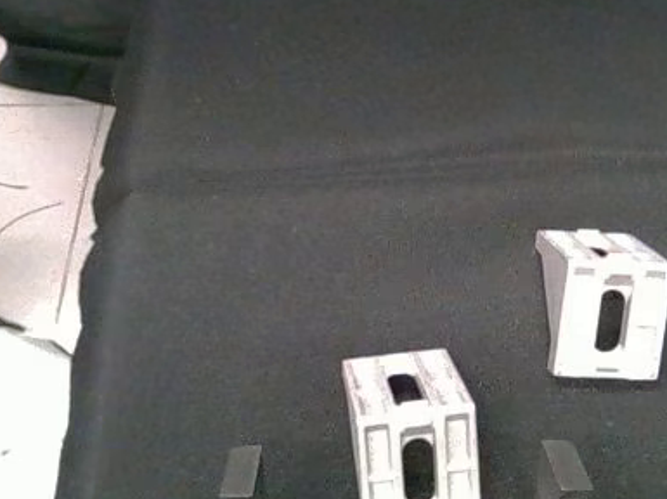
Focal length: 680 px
Q: Say which is nearer to the lens: pixel column 508, row 361 or the black cloth at column 371, row 71.
A. the black cloth at column 371, row 71
B. pixel column 508, row 361
A: B.
Q: Say which is nearer to the lens: pixel column 319, row 165 or pixel column 149, row 402.
A. pixel column 319, row 165
B. pixel column 149, row 402
A: B.
Q: Say which is nearer to the lens: pixel column 220, row 241 or pixel column 104, row 71.
A. pixel column 220, row 241
B. pixel column 104, row 71
A: A.
Q: Work out how far pixel column 168, row 432 is from the camera's viewpoint.
A. 704 mm
B. 219 mm
C. 1264 mm
D. 392 mm
A: B.
Q: How far into the scene is pixel column 312, row 281, counting from the camera?
A. 123 mm
B. 951 mm
C. 481 mm
D. 243 mm
A: D.
Q: How far is the black cloth at column 371, row 71 to pixel column 312, row 281?
A. 200 mm
B. 102 mm
A: B.
